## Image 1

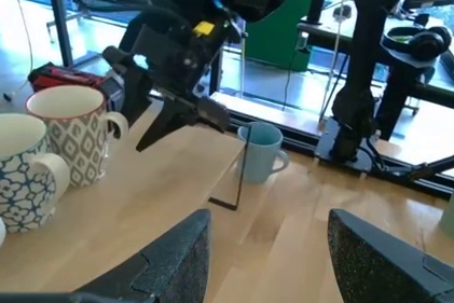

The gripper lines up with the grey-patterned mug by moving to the left.
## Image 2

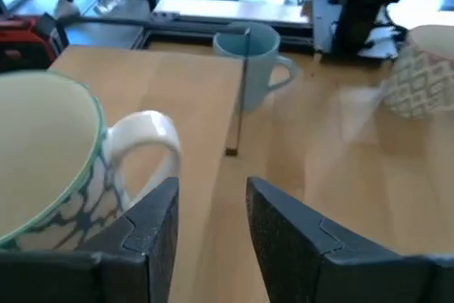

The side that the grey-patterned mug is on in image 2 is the right.
